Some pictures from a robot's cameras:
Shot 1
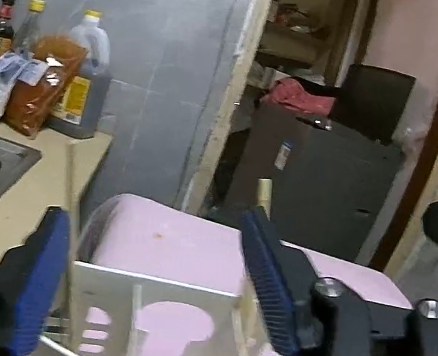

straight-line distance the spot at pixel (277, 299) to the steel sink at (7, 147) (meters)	0.57
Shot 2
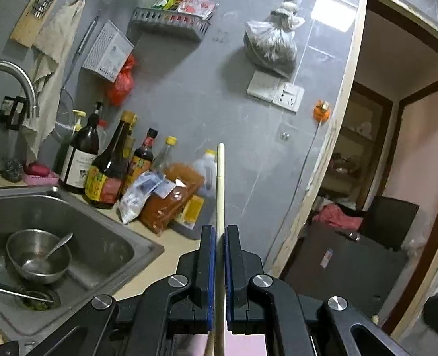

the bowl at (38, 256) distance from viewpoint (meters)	0.45
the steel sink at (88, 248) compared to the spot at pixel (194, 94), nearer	steel sink at (88, 248)
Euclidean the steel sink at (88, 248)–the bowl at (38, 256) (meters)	0.14
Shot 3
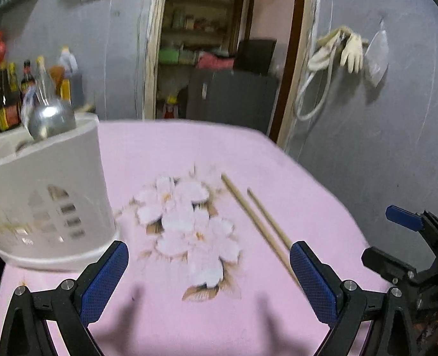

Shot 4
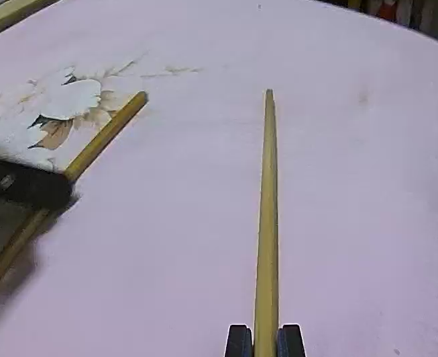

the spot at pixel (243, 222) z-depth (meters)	0.17
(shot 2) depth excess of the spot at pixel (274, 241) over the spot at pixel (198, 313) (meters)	0.68
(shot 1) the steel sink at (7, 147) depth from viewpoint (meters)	0.53
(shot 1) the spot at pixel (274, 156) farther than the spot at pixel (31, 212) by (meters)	1.04
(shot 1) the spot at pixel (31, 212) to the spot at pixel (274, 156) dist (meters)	1.13
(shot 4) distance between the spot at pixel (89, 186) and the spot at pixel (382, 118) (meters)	0.17
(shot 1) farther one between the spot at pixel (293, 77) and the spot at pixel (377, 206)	spot at pixel (293, 77)
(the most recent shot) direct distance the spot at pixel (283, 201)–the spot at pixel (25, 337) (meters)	0.12
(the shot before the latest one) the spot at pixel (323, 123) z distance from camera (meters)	0.89
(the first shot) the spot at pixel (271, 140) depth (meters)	1.49
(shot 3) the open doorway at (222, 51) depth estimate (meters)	1.73
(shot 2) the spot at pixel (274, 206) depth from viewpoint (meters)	0.74
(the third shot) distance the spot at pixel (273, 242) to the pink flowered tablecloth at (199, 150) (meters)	0.22
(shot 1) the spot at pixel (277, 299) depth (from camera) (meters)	0.09
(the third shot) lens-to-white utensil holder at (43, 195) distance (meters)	0.09
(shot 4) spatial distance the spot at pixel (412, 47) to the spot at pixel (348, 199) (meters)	0.24
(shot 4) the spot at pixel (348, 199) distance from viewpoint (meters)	0.18
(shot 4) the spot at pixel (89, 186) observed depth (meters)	0.20
